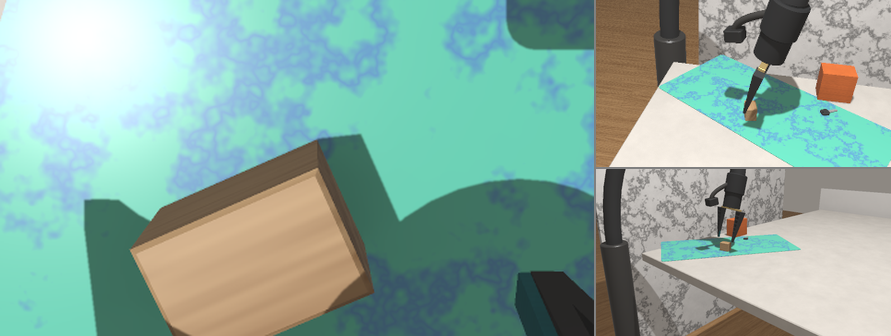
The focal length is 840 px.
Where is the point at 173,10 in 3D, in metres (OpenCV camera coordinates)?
(-0.023, -0.029, 0.156)

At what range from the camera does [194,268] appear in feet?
0.446

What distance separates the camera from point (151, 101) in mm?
160

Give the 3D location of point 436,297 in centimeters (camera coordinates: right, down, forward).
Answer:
(2.8, 2.6, 16.6)

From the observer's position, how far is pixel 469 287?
0.544 ft

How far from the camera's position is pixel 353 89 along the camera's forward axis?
6.24 inches

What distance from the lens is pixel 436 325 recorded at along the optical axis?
0.550ft

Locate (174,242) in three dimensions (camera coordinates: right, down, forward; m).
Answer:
(-0.020, 0.012, 0.135)

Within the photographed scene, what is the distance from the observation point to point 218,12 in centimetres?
15.6

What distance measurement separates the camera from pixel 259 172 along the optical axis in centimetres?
15.2

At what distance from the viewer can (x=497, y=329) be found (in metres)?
0.168

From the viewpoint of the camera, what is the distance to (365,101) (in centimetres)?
15.9
